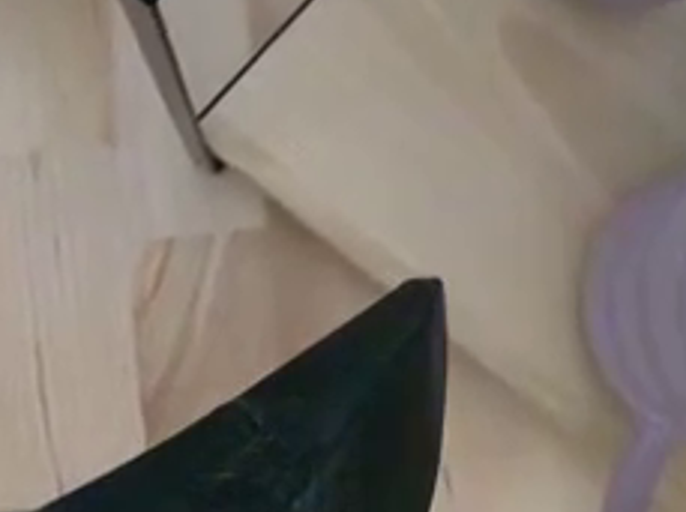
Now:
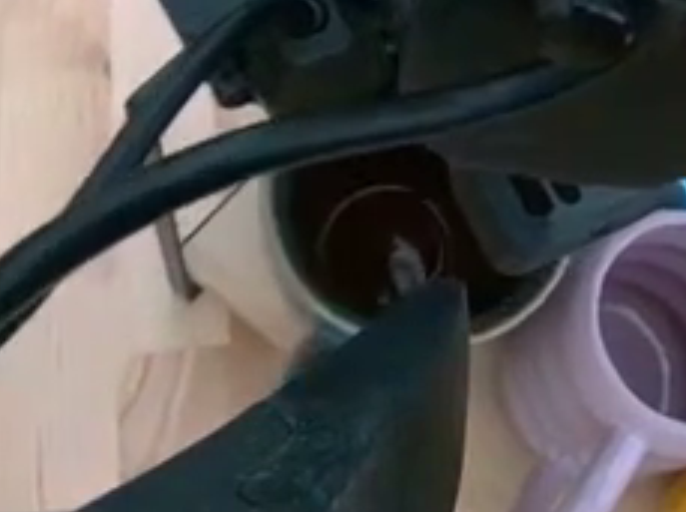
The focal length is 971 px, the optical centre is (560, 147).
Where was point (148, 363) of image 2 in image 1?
[168, 250]
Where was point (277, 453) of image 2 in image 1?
on the gripper
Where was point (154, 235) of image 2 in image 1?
[166, 89]
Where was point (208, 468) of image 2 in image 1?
on the gripper
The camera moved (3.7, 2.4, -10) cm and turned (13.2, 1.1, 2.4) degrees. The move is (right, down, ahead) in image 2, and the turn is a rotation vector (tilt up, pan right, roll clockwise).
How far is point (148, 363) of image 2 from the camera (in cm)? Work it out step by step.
Same point in image 1: (168, 250)
Lens distortion: small
With the camera's turn undone = (168, 250) rotated by (-13.2, -1.1, -2.4) degrees = (133, 506)
Shift in y = 506 - 363 = 143 px
Pixels from centre = 506 - 147 = 359 px
Depth = (focal length * move down - pixels from centre * move ahead) / shift = (971 * 2.4 - 359 * (-10)) / 143 = (2330.4 - (-3590)) / 143 = 5920.4 / 143 = 41.4 cm
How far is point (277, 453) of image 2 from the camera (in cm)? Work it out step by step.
Same point in image 1: it moves with the camera, so can't triangulate
Depth: about 6.5 cm
